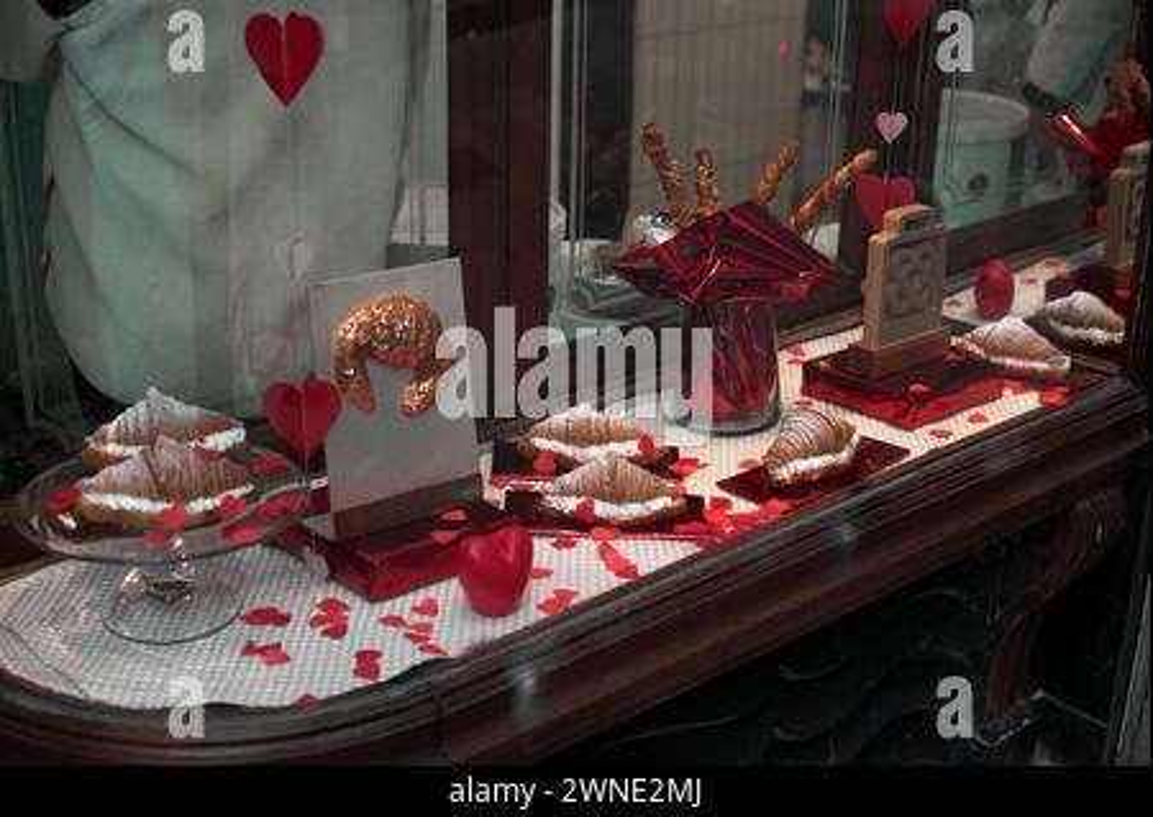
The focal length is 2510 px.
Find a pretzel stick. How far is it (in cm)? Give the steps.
Pixel: (667, 172)
Edges: (646, 126), (685, 221)
Size in pixels = sqrt((685 - 646)^2 + (221 - 126)^2) = 103 px
Real size: about 11.2 cm
Depth = focal length * real size / size in pixels = 2510 * 11.2 / 103 = 272.9 cm
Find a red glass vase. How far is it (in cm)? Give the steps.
Pixel: (728, 367)
Edges: (728, 434), (731, 298)
Size in pixels = sqrt((731 - 728)^2 + (434 - 298)^2) = 136 px
Real size: about 15.2 cm
Depth = focal length * real size / size in pixels = 2510 * 15.2 / 136 = 280.5 cm
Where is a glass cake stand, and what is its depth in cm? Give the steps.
Pixel: (165, 559)
Edges: (21, 533), (306, 508)
Size in pixels = sqrt((306 - 21)^2 + (533 - 508)^2) = 286 px
Real size: about 27.5 cm
Depth = focal length * real size / size in pixels = 2510 * 27.5 / 286 = 241.3 cm
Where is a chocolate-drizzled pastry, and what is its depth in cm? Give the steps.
Pixel: (160, 487)
Edges: (73, 505), (247, 475)
Size in pixels = sqrt((247 - 73)^2 + (505 - 475)^2) = 177 px
Real size: about 17.0 cm
Depth = focal length * real size / size in pixels = 2510 * 17.0 / 177 = 241.1 cm
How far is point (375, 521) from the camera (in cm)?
251.7
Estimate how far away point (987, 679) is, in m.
2.99
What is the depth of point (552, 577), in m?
2.52
